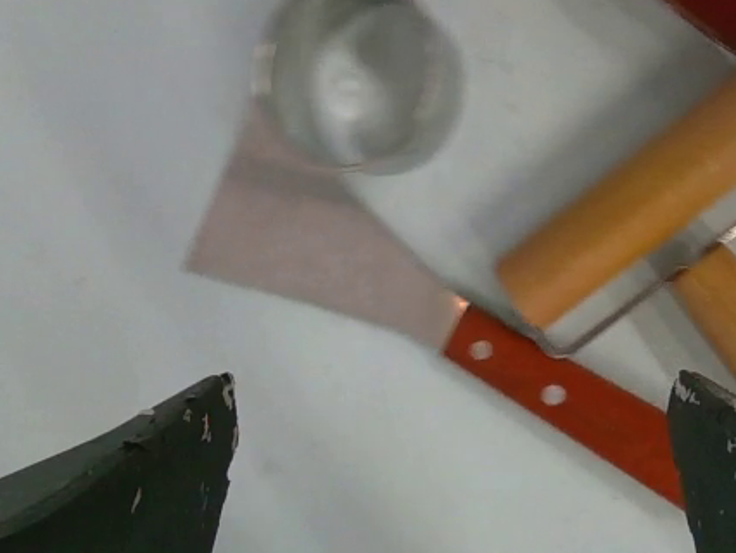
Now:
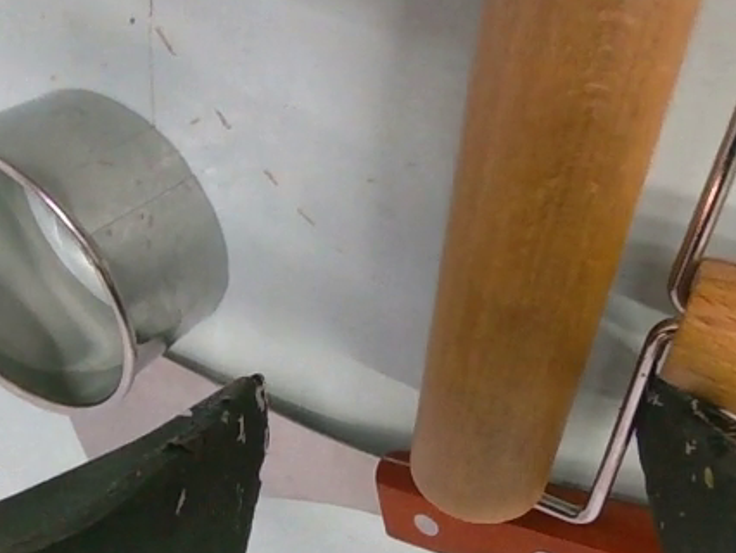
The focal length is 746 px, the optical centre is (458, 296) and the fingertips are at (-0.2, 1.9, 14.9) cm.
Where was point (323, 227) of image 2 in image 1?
[525, 146]
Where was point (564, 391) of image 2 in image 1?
[612, 268]
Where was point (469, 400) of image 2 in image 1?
[553, 244]
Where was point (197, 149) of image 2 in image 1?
[478, 74]
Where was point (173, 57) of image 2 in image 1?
[499, 27]
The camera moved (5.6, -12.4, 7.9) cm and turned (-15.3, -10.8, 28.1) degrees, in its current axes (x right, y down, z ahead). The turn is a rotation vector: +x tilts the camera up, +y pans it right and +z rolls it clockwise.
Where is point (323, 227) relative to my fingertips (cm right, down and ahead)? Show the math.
Match in image 1: (525, 146)
Lens distortion: small
Without the rotation = (525, 146) rotated by (15.3, 10.8, -28.1) degrees = (537, -131)
Disparity in y = -131 - 227 = -358 px
Pixels from centre = -131 - 296 = -427 px
Depth = (focal length × move down - pixels from centre × move ahead) / disparity = (746 × (-12.4) - (-427) × 7.9) / (-358) = (-9250.4 - (-3373.3)) / (-358) = -5877.1 / (-358) = 16.4 cm
Right of the camera = (x - centre x) × depth / focal length = (323 - 458) × 16.4 / 746 = -3.0 cm
Down from the camera = (y - centre y) × depth / focal length = (227 - 296) × 16.4 / 746 = -1.5 cm
Offset = (right, down, depth) - fingertips = (-3.0, -1.5, 16.4) - (-0.2, 1.9, 14.9) = (-2.8, -3.4, 1.5) cm
If I closed now, would that point be between the fingertips? no
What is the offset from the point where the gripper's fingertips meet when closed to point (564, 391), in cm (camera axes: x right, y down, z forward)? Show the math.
Match in image 1: (612, 268)
Lens distortion: small
Without the rotation = (612, 268) rotated by (15.3, 10.8, -28.1) degrees = (688, -55)
Disparity in y = -55 - 391 = -446 px
Pixels from centre = -55 - 296 = -351 px
Depth = (focal length × move down - pixels from centre × move ahead) / disparity = (746 × (-12.4) - (-351) × 7.9) / (-446) = (-9250.4 - (-2772.9)) / (-446) = -6477.5 / (-446) = 14.5 cm
Right of the camera = (x - centre x) × depth / focal length = (564 - 458) × 14.5 / 746 = 2.1 cm
Down from the camera = (y - centre y) × depth / focal length = (391 - 296) × 14.5 / 746 = 1.8 cm
Offset = (right, down, depth) - fingertips = (2.1, 1.8, 14.5) - (-0.2, 1.9, 14.9) = (2.3, -0.1, -0.4) cm
If I closed now, would that point be between the fingertips? maybe
